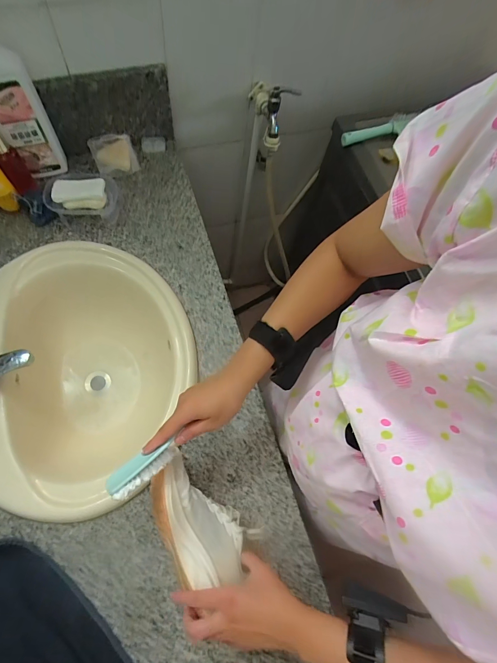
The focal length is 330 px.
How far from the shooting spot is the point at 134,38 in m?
0.830

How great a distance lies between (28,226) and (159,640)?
800mm

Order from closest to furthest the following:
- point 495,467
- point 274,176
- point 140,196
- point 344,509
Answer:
point 495,467 → point 344,509 → point 140,196 → point 274,176

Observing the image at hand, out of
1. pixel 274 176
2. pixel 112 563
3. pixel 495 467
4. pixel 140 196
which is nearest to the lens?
pixel 495 467

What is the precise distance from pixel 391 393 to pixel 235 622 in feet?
1.105

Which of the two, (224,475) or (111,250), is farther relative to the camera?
(111,250)

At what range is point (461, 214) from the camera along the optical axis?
0.229 meters

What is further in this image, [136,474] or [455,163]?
[136,474]

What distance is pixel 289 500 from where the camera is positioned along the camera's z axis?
0.529 m

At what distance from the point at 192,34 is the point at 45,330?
604 mm

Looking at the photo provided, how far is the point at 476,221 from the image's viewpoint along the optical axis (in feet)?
0.735

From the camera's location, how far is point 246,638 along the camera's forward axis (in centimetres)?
36.2

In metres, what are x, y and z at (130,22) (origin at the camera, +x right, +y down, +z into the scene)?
(-0.270, -0.681, 0.769)

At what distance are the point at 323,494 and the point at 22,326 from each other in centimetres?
63.9

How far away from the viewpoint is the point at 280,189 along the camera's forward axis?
1131 millimetres

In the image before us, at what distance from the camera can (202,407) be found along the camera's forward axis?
1.368 feet

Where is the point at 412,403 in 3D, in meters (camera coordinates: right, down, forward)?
(0.126, 0.058, 0.264)

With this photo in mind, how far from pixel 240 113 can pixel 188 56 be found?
19.4 centimetres

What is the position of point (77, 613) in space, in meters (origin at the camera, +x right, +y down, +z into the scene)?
(-0.255, 0.419, 0.426)

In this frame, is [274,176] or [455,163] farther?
[274,176]

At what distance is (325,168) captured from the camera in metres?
0.987

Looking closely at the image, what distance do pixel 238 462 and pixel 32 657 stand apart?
15.50 inches

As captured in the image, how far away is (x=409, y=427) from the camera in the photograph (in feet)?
0.923
